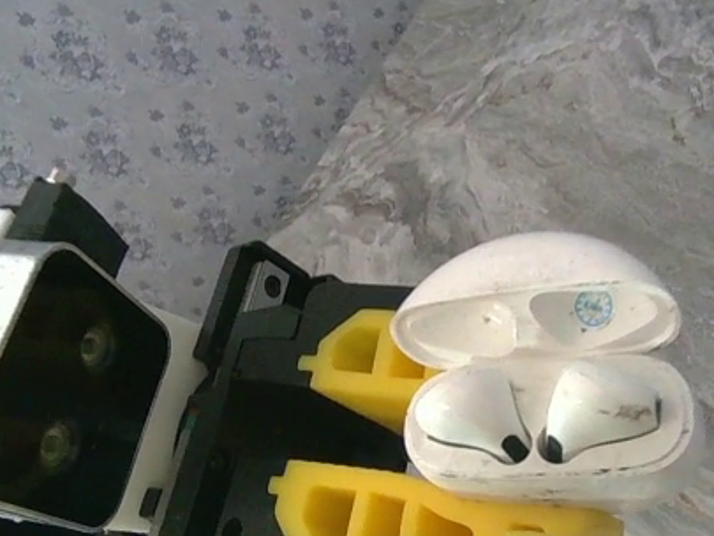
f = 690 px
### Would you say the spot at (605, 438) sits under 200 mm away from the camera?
yes

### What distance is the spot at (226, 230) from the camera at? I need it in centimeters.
73.8

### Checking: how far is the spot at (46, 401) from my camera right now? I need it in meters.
0.112

